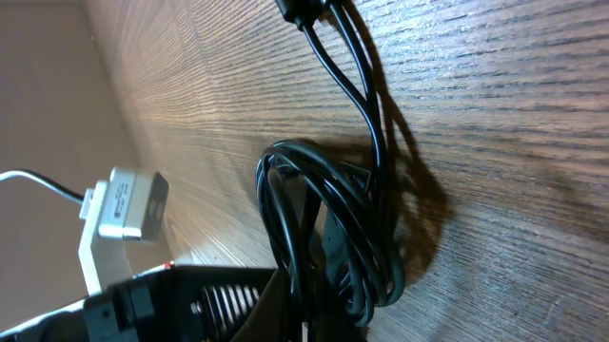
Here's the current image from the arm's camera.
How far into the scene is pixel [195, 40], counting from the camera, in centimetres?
21.5 cm
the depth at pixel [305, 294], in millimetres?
81 mm
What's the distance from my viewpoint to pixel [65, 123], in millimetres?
685 mm
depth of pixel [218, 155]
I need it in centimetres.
25.7 cm
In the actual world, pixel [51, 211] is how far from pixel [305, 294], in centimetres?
81.3 cm
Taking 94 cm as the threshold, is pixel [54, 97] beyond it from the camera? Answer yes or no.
no
